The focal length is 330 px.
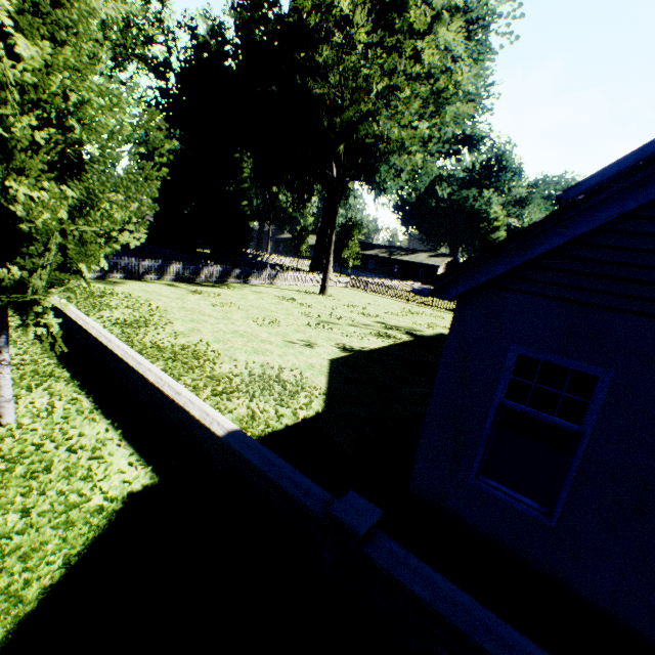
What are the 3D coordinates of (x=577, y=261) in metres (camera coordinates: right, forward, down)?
(2.84, 3.72, -0.75)

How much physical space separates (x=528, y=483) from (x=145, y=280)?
69.7 feet

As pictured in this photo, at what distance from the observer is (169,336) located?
10883 mm

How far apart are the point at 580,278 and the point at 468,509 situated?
3408mm

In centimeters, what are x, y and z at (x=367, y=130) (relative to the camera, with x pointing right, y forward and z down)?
(263, 2128, -1280)

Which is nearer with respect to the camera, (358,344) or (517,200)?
(358,344)

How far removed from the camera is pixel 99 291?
1528cm

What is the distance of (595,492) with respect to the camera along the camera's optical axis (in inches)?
149

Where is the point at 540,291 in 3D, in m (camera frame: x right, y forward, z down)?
(2.58, 3.96, -0.44)

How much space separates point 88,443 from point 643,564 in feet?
24.6

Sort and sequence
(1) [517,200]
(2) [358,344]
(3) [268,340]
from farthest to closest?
1. (1) [517,200]
2. (2) [358,344]
3. (3) [268,340]

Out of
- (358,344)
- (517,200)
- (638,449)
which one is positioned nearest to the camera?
(638,449)

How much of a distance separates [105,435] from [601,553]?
282 inches

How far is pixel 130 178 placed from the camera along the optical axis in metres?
4.74

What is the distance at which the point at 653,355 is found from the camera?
3.39 meters

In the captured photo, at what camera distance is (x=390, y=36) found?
24.4 m

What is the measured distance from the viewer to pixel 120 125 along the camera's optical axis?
17.2 ft

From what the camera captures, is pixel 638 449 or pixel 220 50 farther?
pixel 220 50

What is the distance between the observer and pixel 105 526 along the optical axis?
12.7 ft

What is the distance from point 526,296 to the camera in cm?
405

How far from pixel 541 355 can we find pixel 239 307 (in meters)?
15.2

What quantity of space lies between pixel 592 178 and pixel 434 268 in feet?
143

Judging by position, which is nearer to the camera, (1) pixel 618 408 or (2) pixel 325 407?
(1) pixel 618 408
